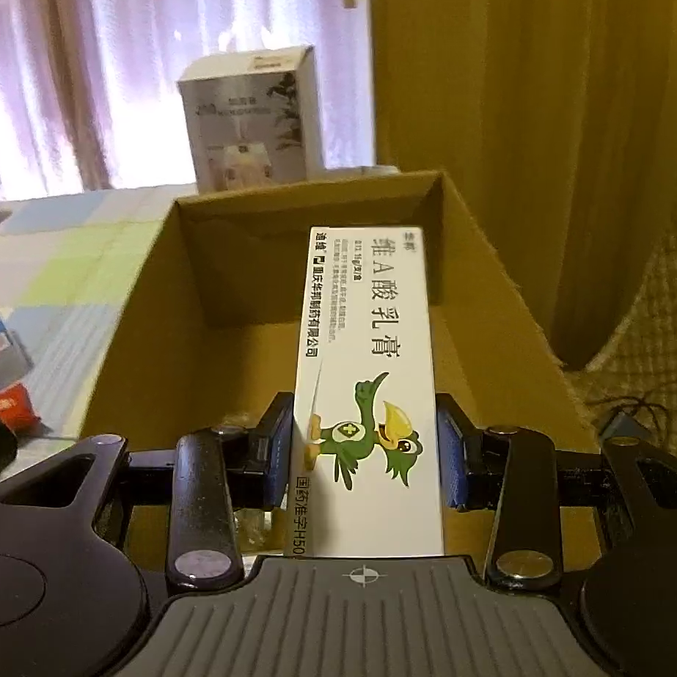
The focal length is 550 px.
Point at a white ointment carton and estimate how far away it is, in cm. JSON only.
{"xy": [369, 376], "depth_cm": 14.0}
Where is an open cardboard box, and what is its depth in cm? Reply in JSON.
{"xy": [130, 354], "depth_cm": 29.0}
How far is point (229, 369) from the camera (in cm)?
43.6
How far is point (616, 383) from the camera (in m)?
0.800
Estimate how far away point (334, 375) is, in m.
0.140
